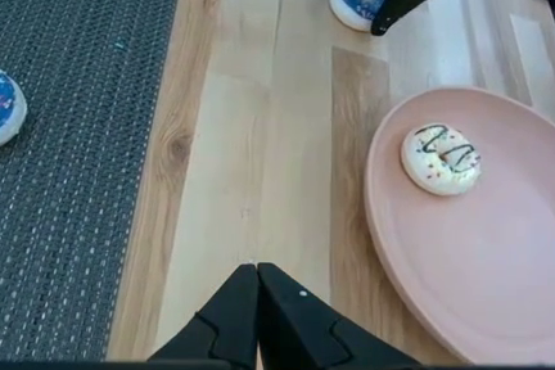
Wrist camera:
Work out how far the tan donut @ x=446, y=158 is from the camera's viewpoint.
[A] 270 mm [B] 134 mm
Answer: A
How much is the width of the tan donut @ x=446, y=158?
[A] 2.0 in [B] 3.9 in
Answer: A
